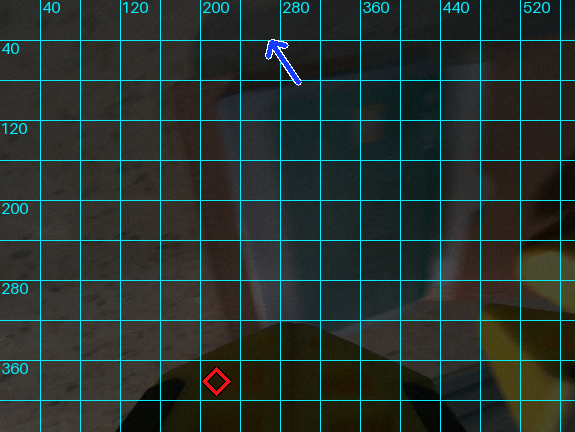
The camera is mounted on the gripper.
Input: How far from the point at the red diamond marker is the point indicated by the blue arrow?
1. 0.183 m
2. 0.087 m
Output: 2
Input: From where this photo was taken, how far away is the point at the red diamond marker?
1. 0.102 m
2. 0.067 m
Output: 2
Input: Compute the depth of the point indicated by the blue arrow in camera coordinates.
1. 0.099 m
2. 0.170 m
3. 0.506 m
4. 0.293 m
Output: 1
